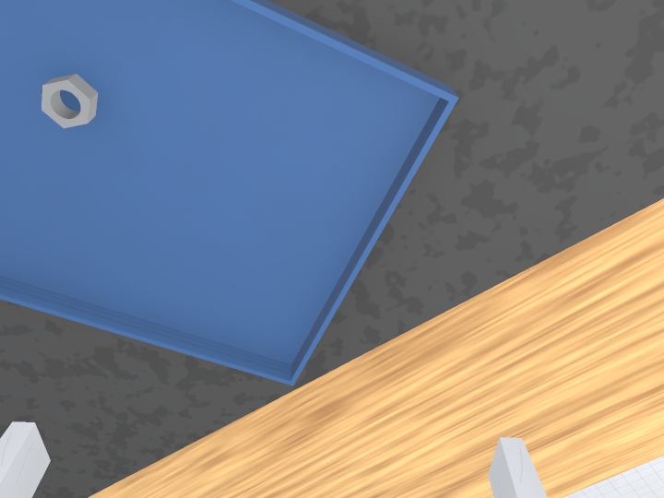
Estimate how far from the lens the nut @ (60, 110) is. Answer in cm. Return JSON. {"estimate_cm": 19.7}
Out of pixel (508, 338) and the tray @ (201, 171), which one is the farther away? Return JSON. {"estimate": "pixel (508, 338)"}
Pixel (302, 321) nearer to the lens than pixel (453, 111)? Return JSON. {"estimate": false}
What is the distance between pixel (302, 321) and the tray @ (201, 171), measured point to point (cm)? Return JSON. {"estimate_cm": 8.7}
